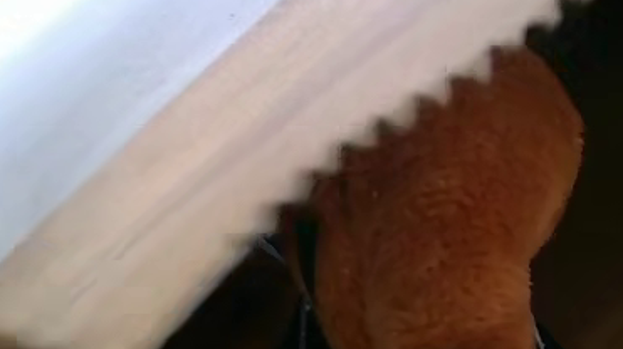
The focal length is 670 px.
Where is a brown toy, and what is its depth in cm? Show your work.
Position in the image: (434, 218)
Edges: (316, 285), (530, 311)
Apparent span = sqrt((530 - 316)^2 + (311 - 285)^2) = 216 px
Real span: about 2.2 cm
Distance from the camera = focal length * real span / apparent span = 670 * 2.2 / 216 = 6.8 cm
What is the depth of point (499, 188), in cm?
6.9
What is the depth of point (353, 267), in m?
0.071
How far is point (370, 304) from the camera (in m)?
0.067
